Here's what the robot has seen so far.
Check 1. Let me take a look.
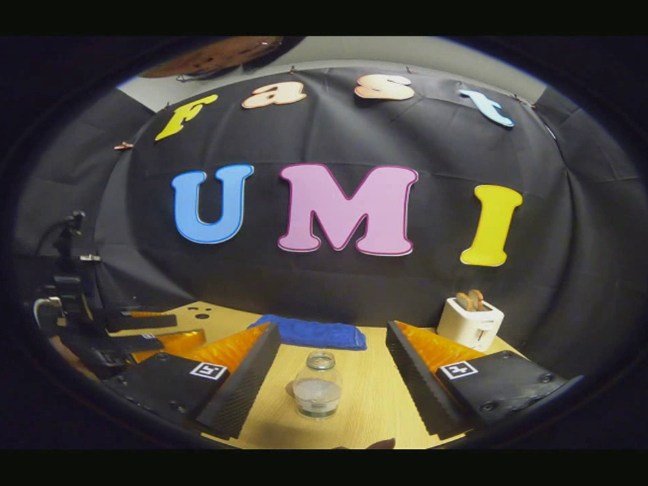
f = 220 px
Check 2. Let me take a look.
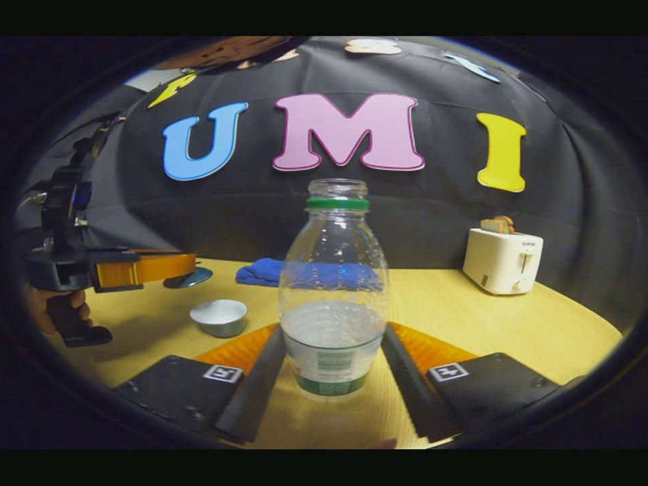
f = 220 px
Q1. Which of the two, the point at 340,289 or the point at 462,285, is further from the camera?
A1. the point at 462,285

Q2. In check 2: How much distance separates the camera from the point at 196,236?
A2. roughly 62.0 cm

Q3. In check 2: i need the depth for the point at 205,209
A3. roughly 60.1 cm

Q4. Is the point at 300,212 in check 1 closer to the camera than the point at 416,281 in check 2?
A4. no

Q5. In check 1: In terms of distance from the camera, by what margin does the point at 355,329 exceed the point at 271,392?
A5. roughly 29.6 cm

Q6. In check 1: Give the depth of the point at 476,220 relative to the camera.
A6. roughly 57.0 cm

